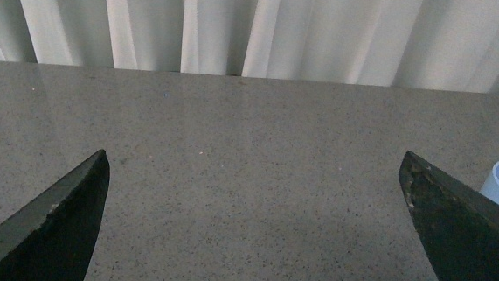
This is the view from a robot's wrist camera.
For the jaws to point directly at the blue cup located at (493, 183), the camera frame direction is down.
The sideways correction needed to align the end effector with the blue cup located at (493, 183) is 0.256 m right.
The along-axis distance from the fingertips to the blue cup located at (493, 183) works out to 0.166 m.
